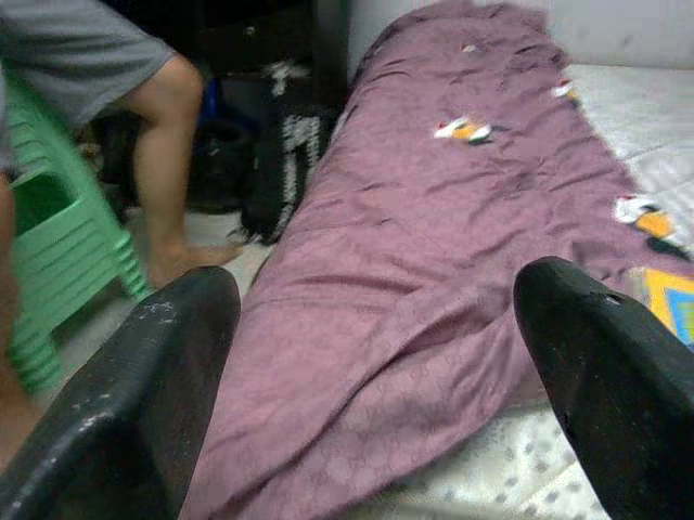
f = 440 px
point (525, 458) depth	30.0 centimetres
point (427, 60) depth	102.7 centimetres
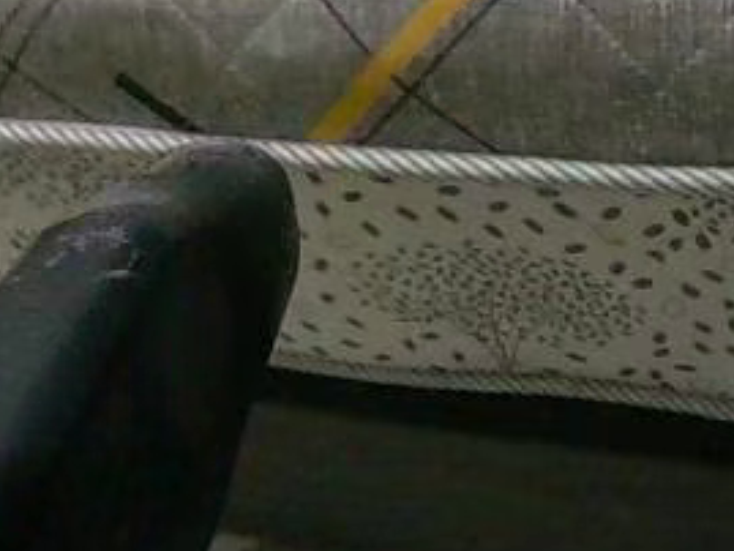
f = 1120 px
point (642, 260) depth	35.6 centimetres
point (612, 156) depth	32.4 centimetres
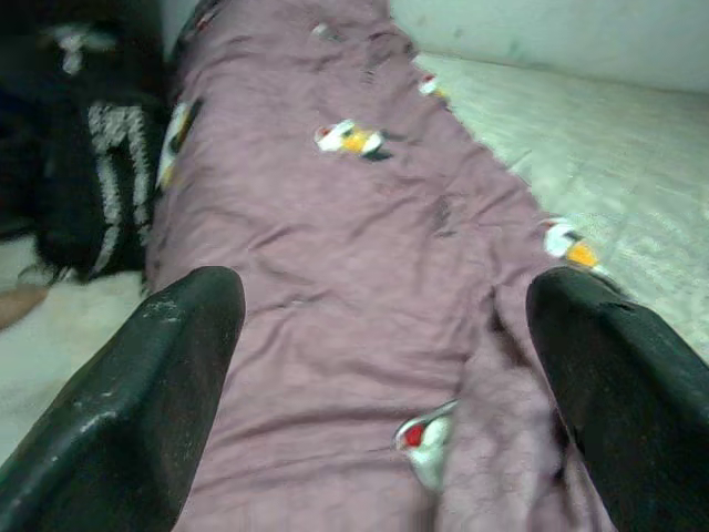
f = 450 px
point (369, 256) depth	43.1 centimetres
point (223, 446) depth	26.9 centimetres
